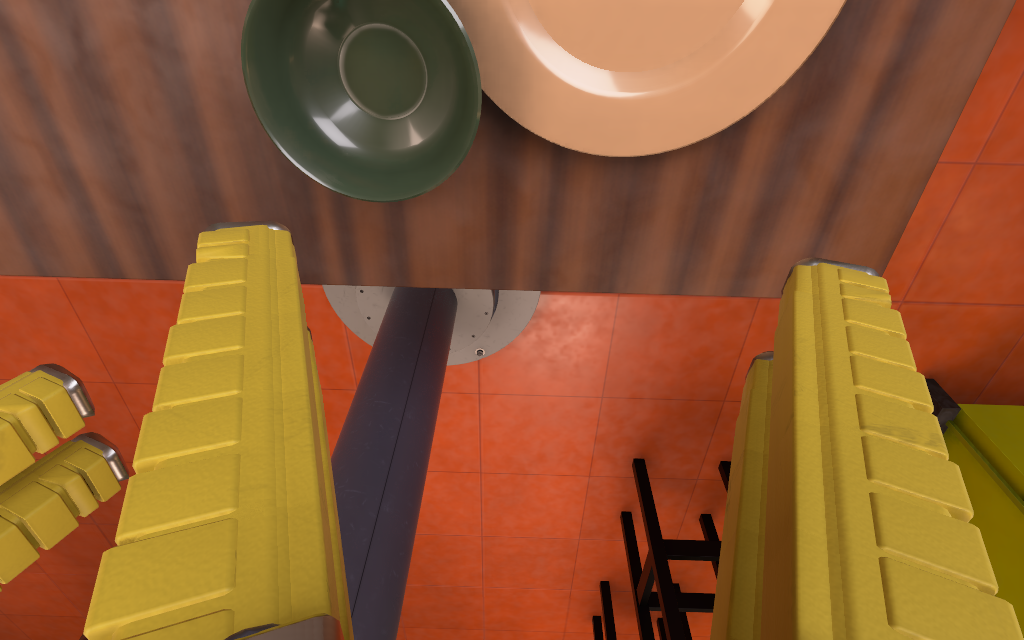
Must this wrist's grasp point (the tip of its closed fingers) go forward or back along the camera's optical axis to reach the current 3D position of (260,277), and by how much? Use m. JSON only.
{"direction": "back", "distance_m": 0.037}

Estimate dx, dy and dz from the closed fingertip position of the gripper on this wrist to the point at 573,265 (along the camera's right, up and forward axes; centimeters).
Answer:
(4.6, 4.4, 31.3)

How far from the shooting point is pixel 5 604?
2.373 meters

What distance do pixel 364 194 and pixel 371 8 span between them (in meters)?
0.115

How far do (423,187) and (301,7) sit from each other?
12.9cm

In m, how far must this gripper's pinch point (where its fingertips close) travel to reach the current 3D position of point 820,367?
0.070

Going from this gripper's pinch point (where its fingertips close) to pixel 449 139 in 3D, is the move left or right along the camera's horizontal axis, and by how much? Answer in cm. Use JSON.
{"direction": "left", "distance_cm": 5.0}

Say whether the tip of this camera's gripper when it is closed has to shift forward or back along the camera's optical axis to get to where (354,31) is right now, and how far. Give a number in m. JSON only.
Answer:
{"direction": "forward", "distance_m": 0.206}

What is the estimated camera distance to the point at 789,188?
1.368 ft

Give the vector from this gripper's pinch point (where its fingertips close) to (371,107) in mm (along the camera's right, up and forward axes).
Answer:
(-106, 147, 234)

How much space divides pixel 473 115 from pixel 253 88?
137 mm

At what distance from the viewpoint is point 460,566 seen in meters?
2.122

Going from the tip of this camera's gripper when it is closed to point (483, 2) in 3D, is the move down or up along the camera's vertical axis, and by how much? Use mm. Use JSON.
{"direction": "up", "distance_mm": 195}

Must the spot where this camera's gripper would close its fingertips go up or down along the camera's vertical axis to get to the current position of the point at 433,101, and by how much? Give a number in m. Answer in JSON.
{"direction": "up", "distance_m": 0.148}

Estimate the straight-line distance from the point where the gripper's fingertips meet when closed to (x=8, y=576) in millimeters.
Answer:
166

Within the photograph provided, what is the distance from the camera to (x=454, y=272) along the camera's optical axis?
46.7 cm

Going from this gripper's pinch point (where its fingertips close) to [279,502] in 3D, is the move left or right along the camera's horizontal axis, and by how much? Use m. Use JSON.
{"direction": "left", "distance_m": 0.036}

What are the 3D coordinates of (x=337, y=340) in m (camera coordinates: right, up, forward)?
(-0.479, -0.056, 1.479)

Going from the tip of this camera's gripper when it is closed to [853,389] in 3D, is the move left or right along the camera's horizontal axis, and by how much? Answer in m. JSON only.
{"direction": "right", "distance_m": 0.052}

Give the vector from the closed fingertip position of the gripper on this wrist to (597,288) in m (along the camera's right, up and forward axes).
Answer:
(0.068, 0.025, 0.326)
